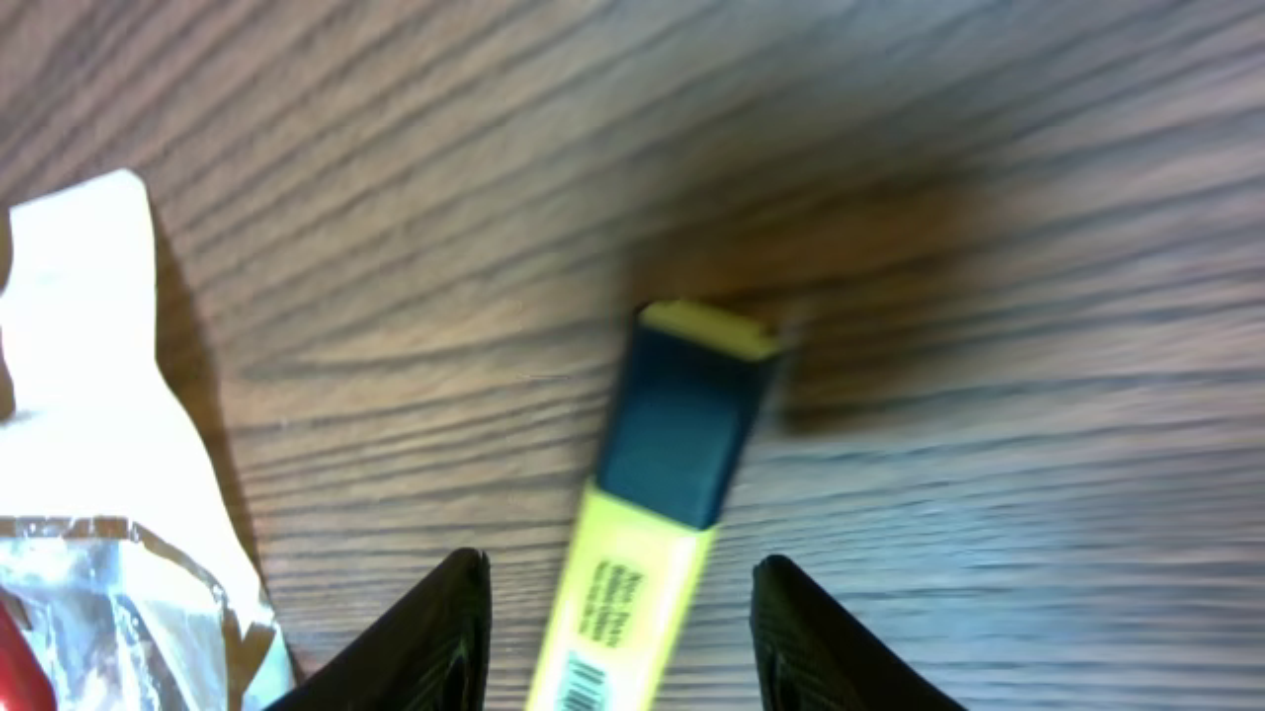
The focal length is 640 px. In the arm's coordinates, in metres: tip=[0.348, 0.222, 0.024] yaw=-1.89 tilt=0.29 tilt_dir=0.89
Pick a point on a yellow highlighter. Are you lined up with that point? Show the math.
Yellow highlighter: pixel (696, 376)
Going straight down, the gripper lands at: (645, 542)
Offset right in the picture ≈ 0.006 m
Offset up in the picture ≈ 0.028 m
Picture right, in the arm's axes = (cos(yaw), sin(yaw)) = (cos(-1.89), sin(-1.89)) = (-0.314, -0.949)
Picture up, in the arm's axes = (-sin(yaw), cos(yaw)) = (0.949, -0.314)
Move = offset right × picture right + offset up × picture up = 0.006 × (-0.314, -0.949) + 0.028 × (0.949, -0.314) = (0.025, -0.014) m
Goal = tip + move = (0.348, 0.222) + (0.025, -0.014) = (0.373, 0.208) m
Length of the move = √(0.025² + (-0.014)²) = 0.029 m
Lined up (within 0.02 m)? 0.029 ≥ 0.02, so no
